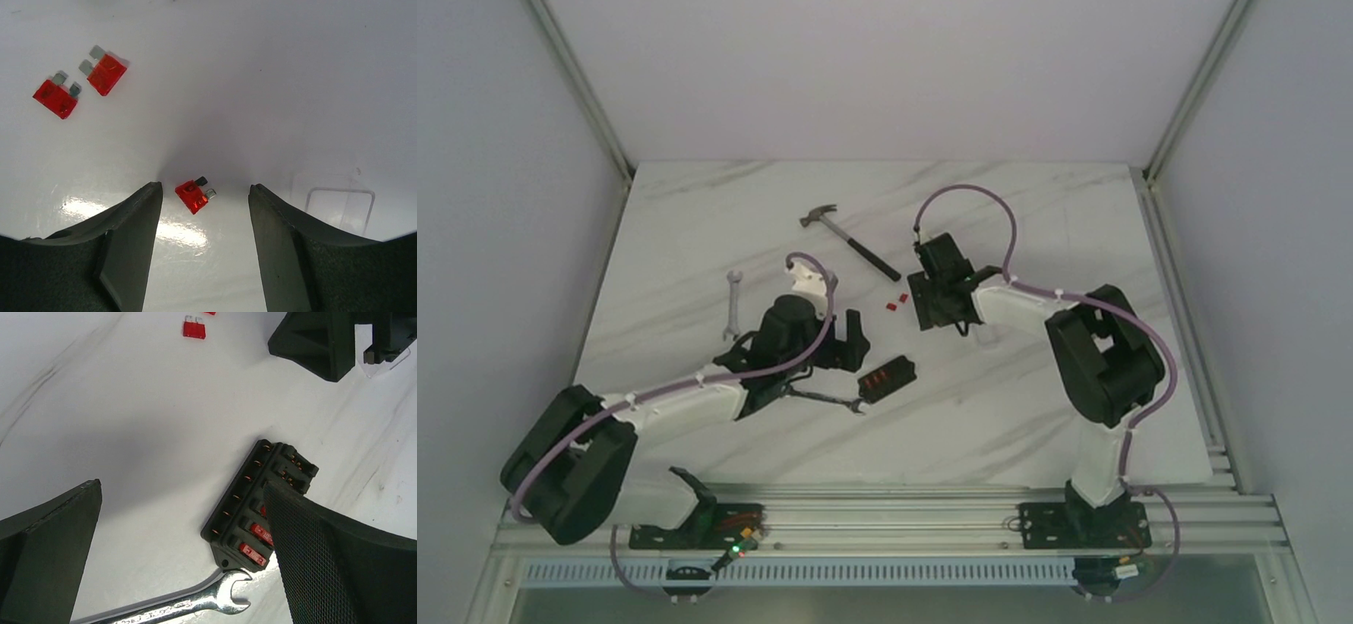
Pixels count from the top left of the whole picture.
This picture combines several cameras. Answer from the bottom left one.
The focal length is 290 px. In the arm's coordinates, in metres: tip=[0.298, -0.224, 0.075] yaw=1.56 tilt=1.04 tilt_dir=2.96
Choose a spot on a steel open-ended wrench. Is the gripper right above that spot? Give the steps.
Steel open-ended wrench: pixel (189, 602)
Where the gripper would land: (148, 485)
Error right in the image ≈ 0.030 m
Error up in the image ≈ -0.084 m
Image right, in the arm's axes = (cos(yaw), sin(yaw)) = (cos(1.56), sin(1.56)) = (0.011, 1.000)
Image up, in the arm's axes = (-sin(yaw), cos(yaw)) = (-1.000, 0.011)
Move = error right × image right + error up × image up = 0.030 × (0.011, 1.000) + (-0.084) × (-1.000, 0.011) = (0.084, 0.029) m
New position = tip + move = (0.298, -0.224) + (0.084, 0.029) = (0.382, -0.195) m
Distance to move = √(0.084² + 0.029²) = 0.089 m
Lined up (within 0.02 m)? 0.089 ≥ 0.02, so no
